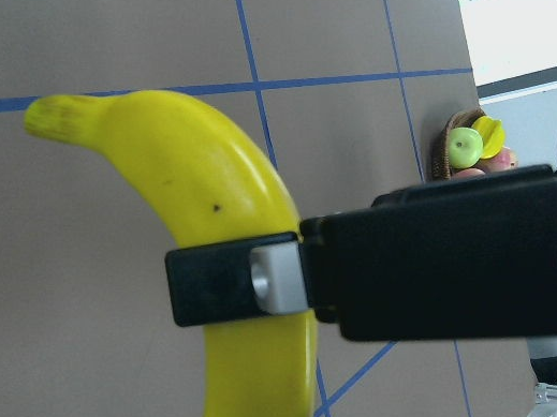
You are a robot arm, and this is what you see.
The green apple at pixel 465,140 is approximately 6.4 cm in width.
The distance from the camera to the green apple at pixel 465,140 is 90.6 cm.
